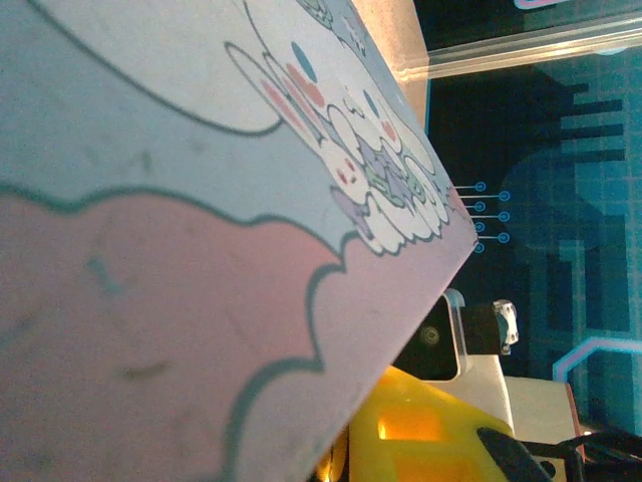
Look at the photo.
Operator: Does the surface at 365,20 lie beyond 27 cm of the camera?
Robot: yes
Operator: Estimate the distance from the camera to the surface at 442,102.
Robot: ~76.1 cm
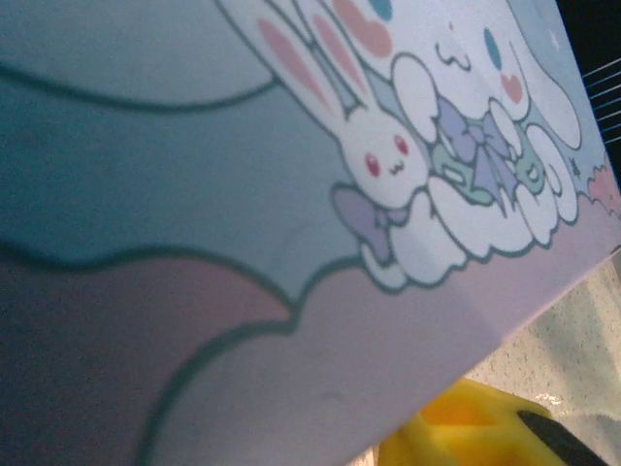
Operator: Does the surface at 364,380 lie beyond 2 cm of the camera?
Robot: yes
Operator: Estimate the distance from the camera to the surface at 598,403.
Robot: ~26.1 cm
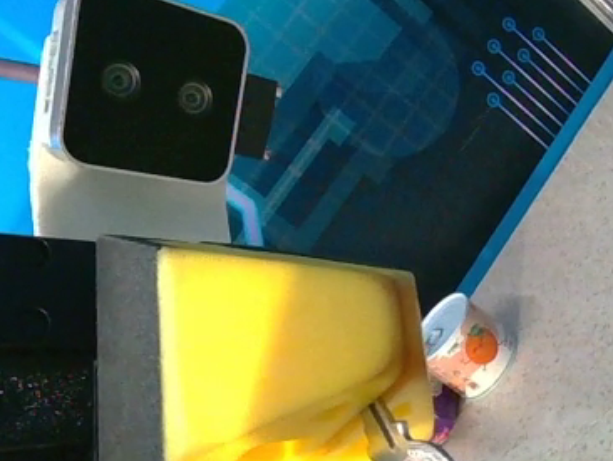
Operator: Does the surface at 96,198 lie beyond 30 cm of the camera?
Robot: no
Operator: Estimate the distance from the camera to the surface at 91,243.
Robot: ~15.2 cm
